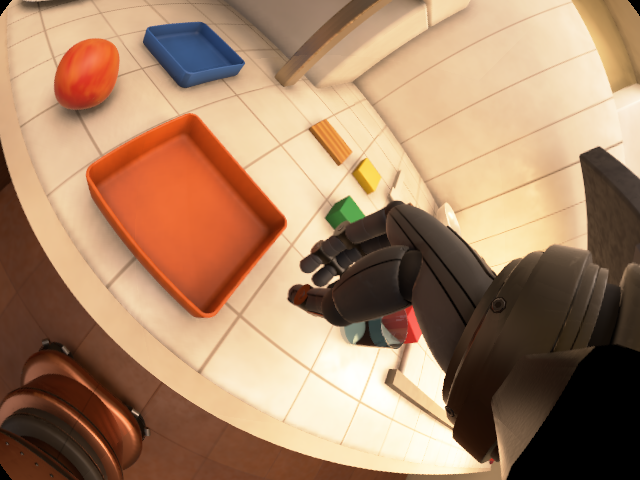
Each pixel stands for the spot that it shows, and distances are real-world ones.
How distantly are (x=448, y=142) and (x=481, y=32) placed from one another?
357mm

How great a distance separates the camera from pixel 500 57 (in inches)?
13.84

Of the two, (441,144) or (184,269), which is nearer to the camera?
(184,269)

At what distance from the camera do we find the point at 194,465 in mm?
625

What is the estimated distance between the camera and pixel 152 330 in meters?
0.141

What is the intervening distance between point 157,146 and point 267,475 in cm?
153.7

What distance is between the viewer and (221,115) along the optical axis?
245 millimetres

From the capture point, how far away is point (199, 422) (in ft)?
2.472

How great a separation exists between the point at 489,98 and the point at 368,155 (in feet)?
1.370

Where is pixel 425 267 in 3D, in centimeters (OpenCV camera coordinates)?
(3.4, 0.9, 7.1)

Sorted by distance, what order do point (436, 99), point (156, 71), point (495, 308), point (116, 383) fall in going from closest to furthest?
1. point (495, 308)
2. point (156, 71)
3. point (436, 99)
4. point (116, 383)

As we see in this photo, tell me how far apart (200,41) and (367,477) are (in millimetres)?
2514

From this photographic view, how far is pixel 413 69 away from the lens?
495mm

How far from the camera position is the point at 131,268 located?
0.143m

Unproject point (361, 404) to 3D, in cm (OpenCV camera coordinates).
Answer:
(5.5, 21.8, 25.6)

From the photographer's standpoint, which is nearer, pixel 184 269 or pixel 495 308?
pixel 495 308

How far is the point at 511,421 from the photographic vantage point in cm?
1.2

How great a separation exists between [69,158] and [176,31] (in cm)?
25.8

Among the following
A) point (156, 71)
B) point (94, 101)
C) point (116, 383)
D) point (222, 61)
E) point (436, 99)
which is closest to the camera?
point (94, 101)

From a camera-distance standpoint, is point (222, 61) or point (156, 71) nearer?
point (156, 71)

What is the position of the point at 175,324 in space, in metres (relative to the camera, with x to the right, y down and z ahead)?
(-0.116, 0.068, 0.156)

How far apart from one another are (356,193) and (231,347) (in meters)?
0.304

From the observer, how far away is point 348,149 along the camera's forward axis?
40.1 centimetres
